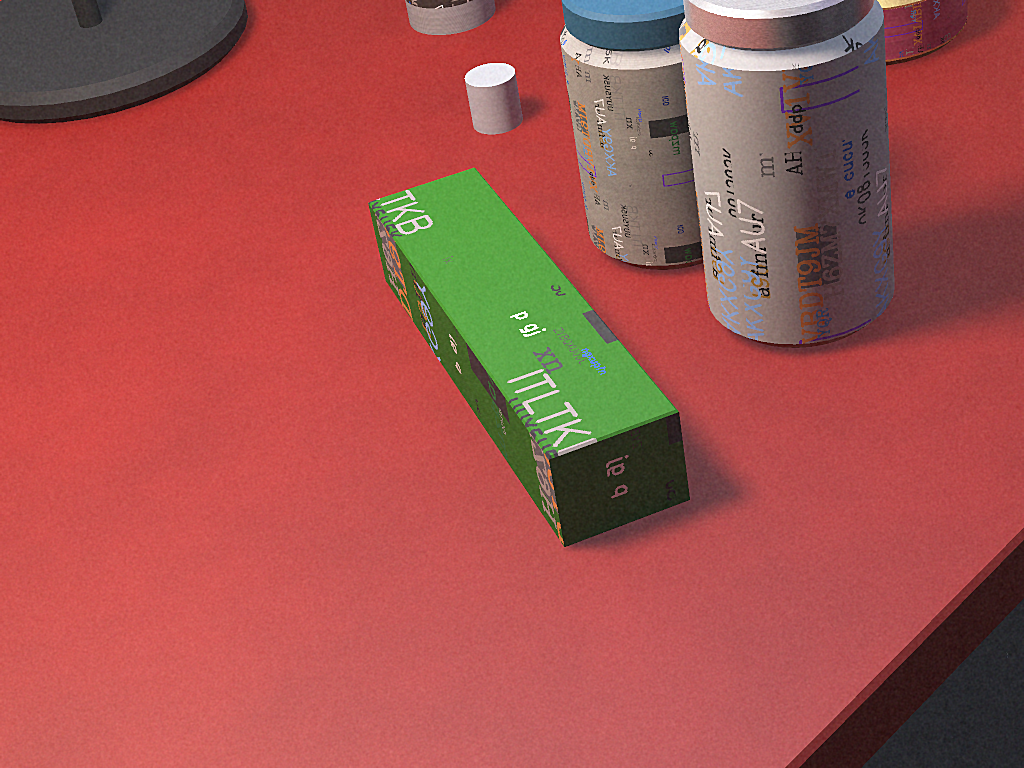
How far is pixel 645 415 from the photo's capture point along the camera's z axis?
2.070 feet

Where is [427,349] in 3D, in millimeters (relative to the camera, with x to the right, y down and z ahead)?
(-33, -14, 752)

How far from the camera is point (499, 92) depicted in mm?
875

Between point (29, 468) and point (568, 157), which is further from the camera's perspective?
point (568, 157)

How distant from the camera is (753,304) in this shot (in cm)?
70.4

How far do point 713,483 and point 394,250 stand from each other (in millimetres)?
174

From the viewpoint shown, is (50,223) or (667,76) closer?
(667,76)

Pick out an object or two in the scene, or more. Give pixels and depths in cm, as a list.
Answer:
- box (531, 358): 66.7 cm

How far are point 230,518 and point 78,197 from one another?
274 mm

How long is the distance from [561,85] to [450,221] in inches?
7.47

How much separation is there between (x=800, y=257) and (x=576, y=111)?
11.7cm

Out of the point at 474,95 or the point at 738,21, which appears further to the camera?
the point at 474,95

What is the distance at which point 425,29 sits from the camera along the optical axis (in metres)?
0.984

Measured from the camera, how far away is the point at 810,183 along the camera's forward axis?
66.7cm

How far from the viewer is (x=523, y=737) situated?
57.7 centimetres

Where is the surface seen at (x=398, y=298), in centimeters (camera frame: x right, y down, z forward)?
(-4.7, -3.5, 78.2)

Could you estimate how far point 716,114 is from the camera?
66.4 cm

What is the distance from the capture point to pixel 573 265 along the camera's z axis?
2.578 feet
